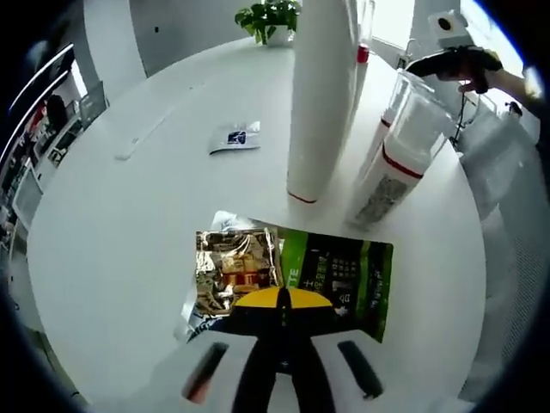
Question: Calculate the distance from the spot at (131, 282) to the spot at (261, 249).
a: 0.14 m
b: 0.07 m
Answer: a

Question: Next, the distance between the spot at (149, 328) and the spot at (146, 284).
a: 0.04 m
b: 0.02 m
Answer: a

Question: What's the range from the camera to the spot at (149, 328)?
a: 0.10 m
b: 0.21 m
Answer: a

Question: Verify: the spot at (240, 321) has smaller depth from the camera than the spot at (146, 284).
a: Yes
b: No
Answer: a

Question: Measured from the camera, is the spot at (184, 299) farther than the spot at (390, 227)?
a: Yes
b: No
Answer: b

